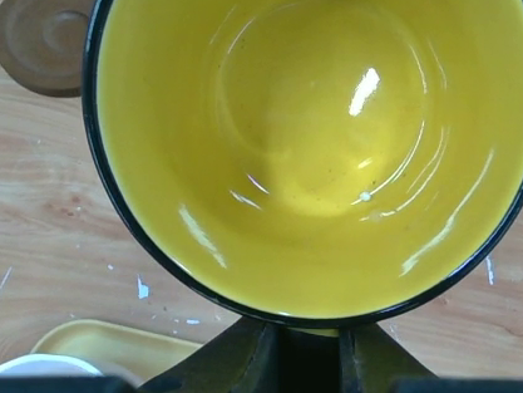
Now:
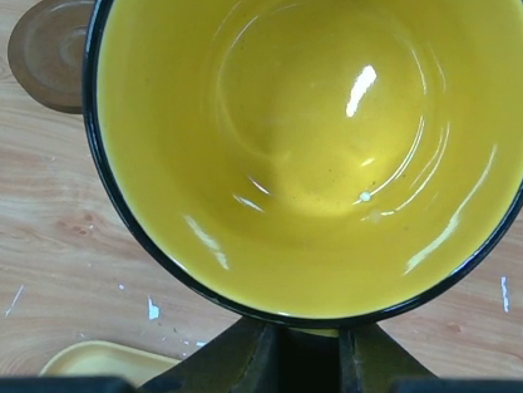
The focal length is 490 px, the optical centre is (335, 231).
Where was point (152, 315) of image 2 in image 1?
[142, 294]
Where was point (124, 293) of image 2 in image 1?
[114, 273]
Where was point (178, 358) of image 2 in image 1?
[169, 337]
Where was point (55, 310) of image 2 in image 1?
[44, 291]
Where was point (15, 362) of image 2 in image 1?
[5, 343]
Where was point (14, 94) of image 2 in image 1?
out of view
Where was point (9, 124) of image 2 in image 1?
out of view
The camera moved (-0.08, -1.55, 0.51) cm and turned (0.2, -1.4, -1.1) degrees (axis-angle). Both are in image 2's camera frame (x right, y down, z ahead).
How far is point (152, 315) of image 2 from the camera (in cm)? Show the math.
In image 1: (142, 294)
Lens distortion: small
Without the rotation = (142, 294) rotated by (-0.2, 1.4, 1.1) degrees = (154, 292)
Disparity in y = 292 − 315 = -23 px
Pixels from centre = 292 − 231 = 61 px
Depth = (focal length × move down − pixels from centre × move ahead) ÷ disparity = (490 × (-1.55) − 61 × 0.51) ÷ (-23) = (-759.5 − 31.11) ÷ (-23) = -790.61 ÷ (-23) = 34.4 cm
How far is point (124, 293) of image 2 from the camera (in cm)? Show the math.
In image 1: (114, 273)
Lens distortion: small
Without the rotation = (114, 273) rotated by (-0.2, 1.4, 1.1) degrees = (127, 270)
Disparity in y = 270 − 293 = -23 px
Pixels from centre = 270 − 231 = 39 px
Depth = (focal length × move down − pixels from centre × move ahead) ÷ disparity = (490 × (-1.55) − 39 × 0.51) ÷ (-23) = (-759.5 − 19.89) ÷ (-23) = -779.39 ÷ (-23) = 33.9 cm
